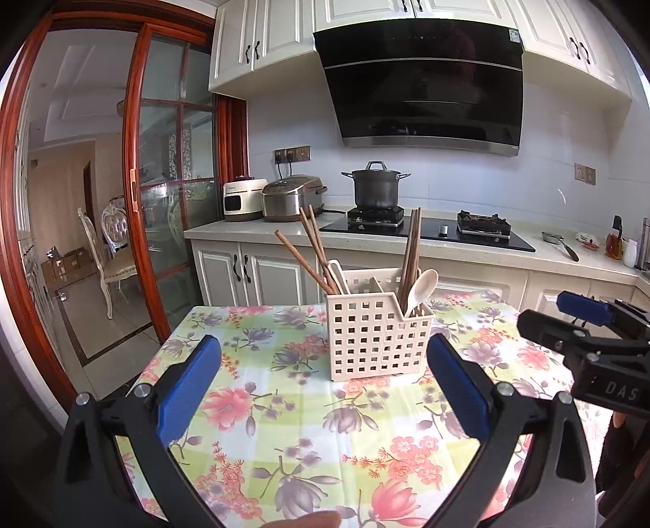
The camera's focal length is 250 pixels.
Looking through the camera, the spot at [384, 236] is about 32.1 in away.
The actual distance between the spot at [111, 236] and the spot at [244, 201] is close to 97.7 in.
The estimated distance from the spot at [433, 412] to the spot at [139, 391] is 13.1 in.
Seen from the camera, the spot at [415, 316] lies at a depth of 13.9 in.
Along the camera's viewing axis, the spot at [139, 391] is 2.5 in out.
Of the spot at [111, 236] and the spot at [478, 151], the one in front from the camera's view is the spot at [478, 151].
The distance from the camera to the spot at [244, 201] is 48.7 in.
